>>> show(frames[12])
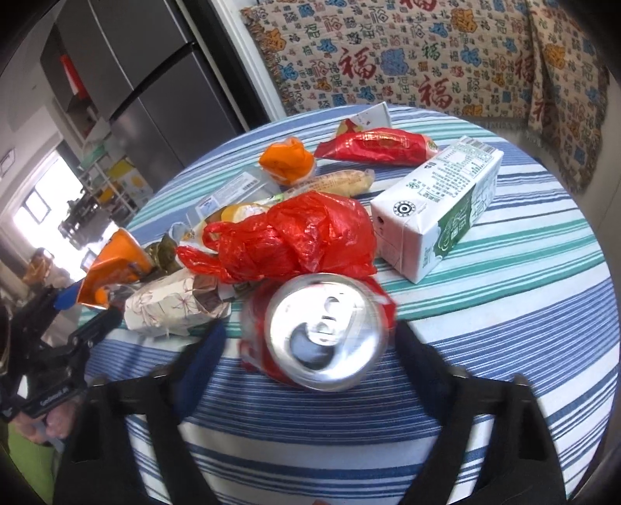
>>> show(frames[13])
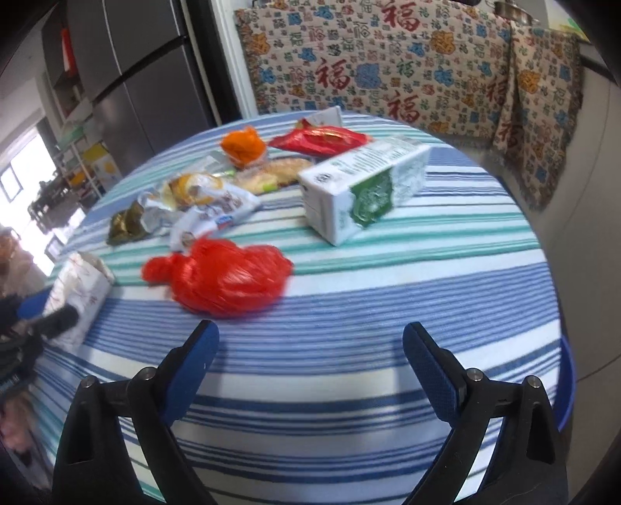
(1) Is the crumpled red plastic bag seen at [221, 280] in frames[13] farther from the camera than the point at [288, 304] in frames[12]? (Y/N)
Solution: Y.
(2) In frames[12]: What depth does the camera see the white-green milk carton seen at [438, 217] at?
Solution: 106 mm.
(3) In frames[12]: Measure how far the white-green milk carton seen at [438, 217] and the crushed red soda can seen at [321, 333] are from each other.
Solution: 80 mm.
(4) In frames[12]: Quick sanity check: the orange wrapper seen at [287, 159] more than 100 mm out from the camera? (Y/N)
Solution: Y.
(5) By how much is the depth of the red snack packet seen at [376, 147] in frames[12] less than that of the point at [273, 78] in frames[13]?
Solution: 495 mm.
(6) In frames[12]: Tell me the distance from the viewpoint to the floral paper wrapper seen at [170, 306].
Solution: 133 mm.
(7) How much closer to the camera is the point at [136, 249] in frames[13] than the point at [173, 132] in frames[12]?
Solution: 697 mm.
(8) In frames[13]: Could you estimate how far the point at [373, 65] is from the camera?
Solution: 588 mm.
